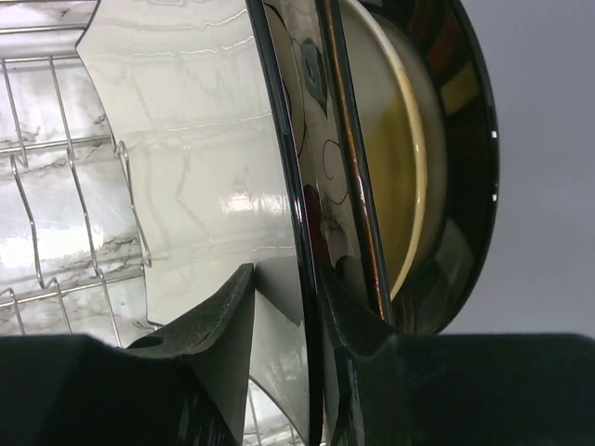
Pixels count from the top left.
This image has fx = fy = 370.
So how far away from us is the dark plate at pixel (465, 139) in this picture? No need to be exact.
14 cm
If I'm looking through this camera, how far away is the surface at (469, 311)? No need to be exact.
30 cm
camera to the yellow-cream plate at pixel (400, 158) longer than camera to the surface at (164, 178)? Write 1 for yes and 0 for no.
0
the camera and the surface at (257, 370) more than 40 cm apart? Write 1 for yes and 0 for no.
0
